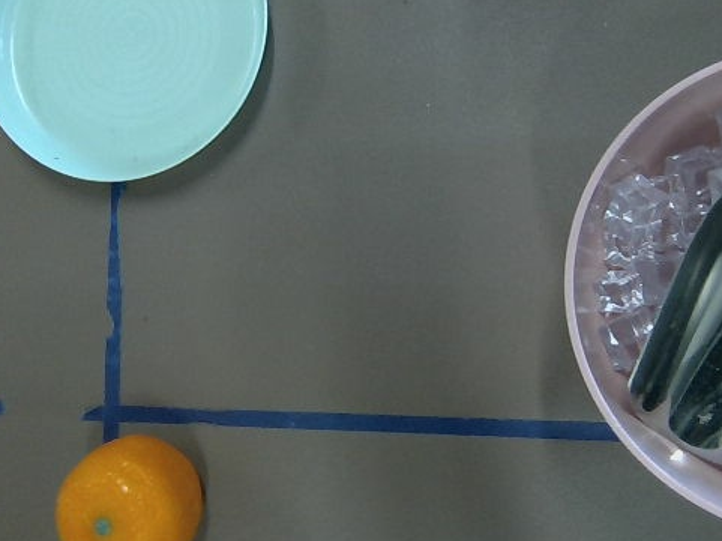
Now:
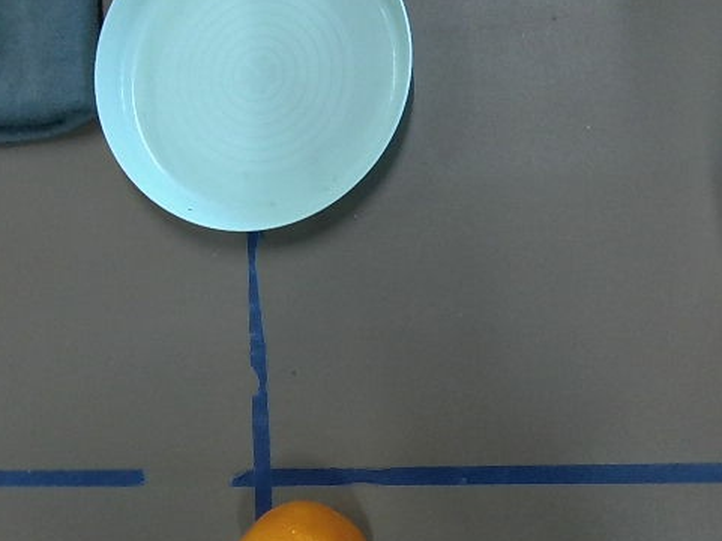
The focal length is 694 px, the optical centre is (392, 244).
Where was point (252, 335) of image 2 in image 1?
[110, 281]
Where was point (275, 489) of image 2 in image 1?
[122, 424]
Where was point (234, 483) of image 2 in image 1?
[85, 417]
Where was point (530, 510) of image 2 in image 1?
[350, 454]
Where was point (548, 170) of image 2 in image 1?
[389, 143]
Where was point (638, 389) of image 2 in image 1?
[453, 349]
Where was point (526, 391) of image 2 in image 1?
[354, 345]
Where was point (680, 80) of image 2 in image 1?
[513, 67]
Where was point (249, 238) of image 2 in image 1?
[113, 189]
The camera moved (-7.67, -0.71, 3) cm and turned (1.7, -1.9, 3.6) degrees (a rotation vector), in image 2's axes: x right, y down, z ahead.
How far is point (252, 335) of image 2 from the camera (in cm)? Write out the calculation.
Same point in image 1: (110, 281)
Lens distortion: small
Corrected for the turn = (110, 281) rotated by (-1.7, 1.9, -3.6) degrees = (139, 318)
Shift in x = 139 - 252 = -113 px
Pixels from centre = 139 - 392 = -253 px
Depth = (focal length · move right - pixels from centre · move ahead) / shift = (694 · (-7.67) - (-253) · 3) / (-113) = (-5322.98 - (-759)) / (-113) = -4563.98 / (-113) = 40.4 cm
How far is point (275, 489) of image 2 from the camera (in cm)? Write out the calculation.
Same point in image 1: (122, 424)
Lens distortion: small
Corrected for the turn = (122, 424) rotated by (-1.7, 1.9, -3.6) degrees = (158, 460)
Shift in x = 158 - 275 = -117 px
Pixels from centre = 158 - 392 = -234 px
Depth = (focal length · move right - pixels from centre · move ahead) / shift = (694 · (-7.67) - (-234) · 3) / (-117) = (-5322.98 - (-702)) / (-117) = -4620.98 / (-117) = 39.5 cm
